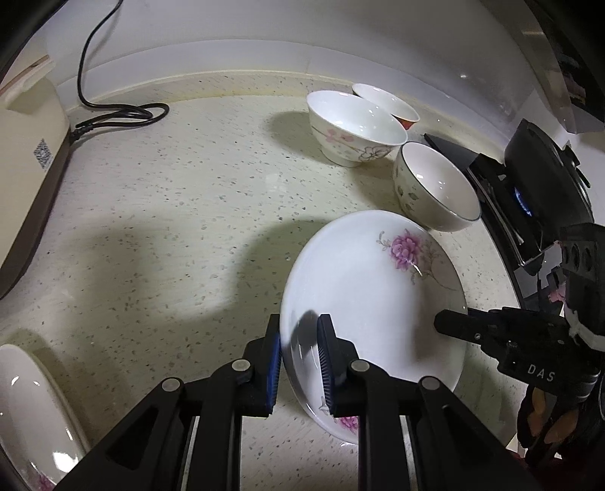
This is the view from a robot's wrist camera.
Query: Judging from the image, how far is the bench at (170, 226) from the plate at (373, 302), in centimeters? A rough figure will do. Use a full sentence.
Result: The distance separating the bench at (170, 226) and the plate at (373, 302) is roughly 16 cm.
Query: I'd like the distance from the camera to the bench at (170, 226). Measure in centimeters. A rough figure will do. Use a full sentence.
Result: The bench at (170, 226) sits 16 cm from the camera.
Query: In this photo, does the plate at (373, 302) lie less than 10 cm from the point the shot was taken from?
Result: No.
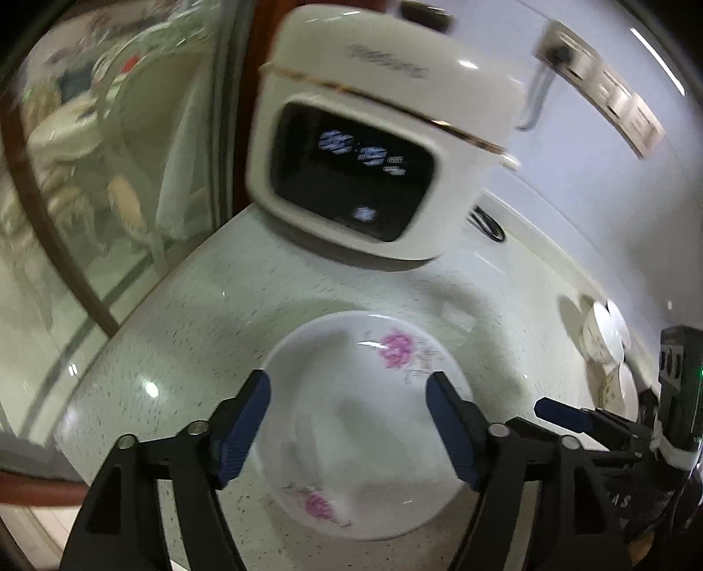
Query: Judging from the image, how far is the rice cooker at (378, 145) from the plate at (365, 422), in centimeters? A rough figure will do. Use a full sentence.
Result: The distance separating the rice cooker at (378, 145) and the plate at (365, 422) is roughly 17 cm.
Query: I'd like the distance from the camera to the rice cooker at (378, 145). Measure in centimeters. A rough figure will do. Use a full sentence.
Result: The rice cooker at (378, 145) sits 13 cm from the camera.
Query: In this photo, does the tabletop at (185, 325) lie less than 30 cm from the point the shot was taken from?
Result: Yes.
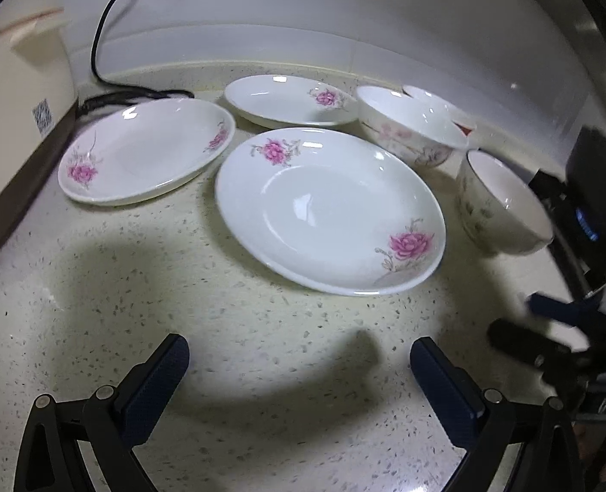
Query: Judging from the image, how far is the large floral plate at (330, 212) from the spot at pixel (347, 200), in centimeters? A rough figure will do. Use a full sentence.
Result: The distance separating the large floral plate at (330, 212) and the spot at pixel (347, 200) is roughly 2 cm.
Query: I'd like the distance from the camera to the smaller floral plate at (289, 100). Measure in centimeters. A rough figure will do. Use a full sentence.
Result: The smaller floral plate at (289, 100) sits 28 cm from the camera.
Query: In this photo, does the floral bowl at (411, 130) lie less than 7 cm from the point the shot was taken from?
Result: No.
